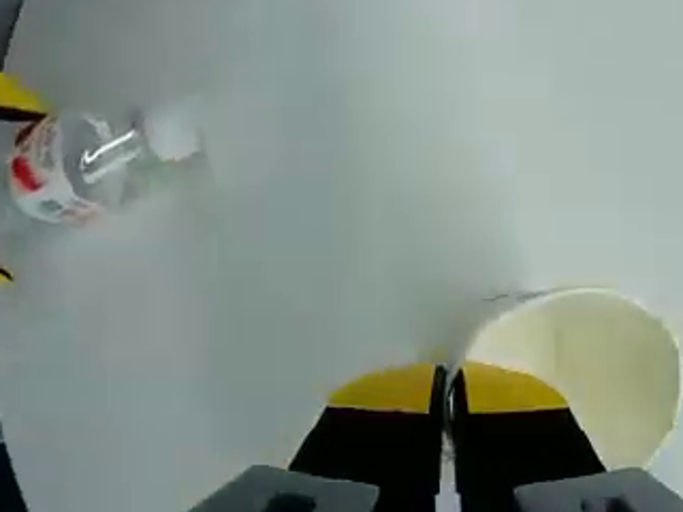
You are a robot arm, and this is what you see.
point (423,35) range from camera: 8.6 inches
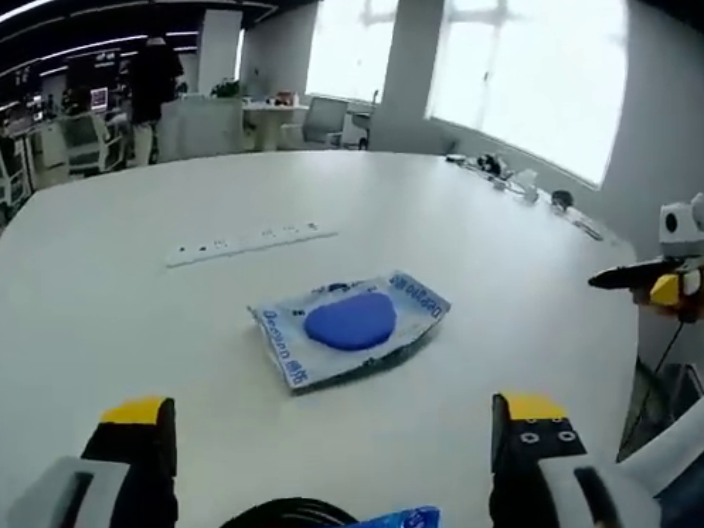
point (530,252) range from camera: 24.9 inches
